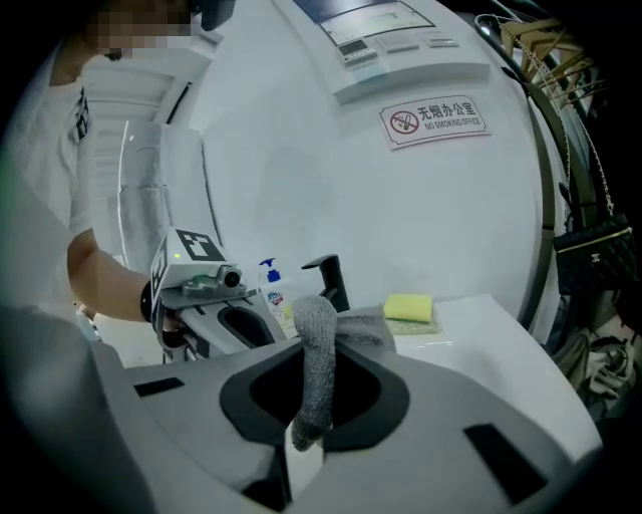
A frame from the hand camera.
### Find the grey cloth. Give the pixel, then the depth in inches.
column 315, row 351, 3.3 in

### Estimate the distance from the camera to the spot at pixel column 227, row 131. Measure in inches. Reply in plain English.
About 17.5 in from the camera.

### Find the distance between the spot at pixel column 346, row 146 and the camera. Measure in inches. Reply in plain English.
12.5 in from the camera.

